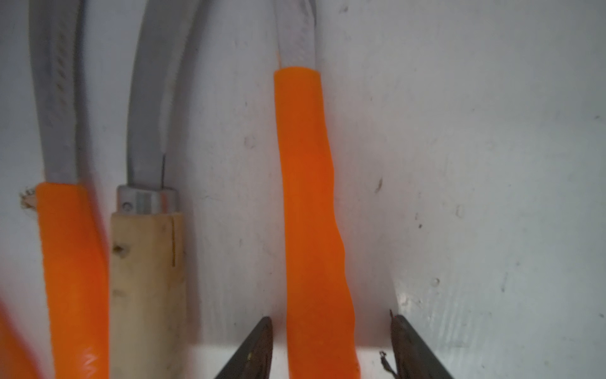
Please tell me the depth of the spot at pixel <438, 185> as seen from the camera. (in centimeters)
about 8cm
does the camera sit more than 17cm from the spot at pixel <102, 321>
no
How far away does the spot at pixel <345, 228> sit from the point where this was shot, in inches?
about 3in
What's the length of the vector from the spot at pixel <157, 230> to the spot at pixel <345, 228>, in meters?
about 0.07m
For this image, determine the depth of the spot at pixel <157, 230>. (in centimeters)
about 7cm
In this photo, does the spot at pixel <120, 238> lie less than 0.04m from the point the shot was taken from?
no
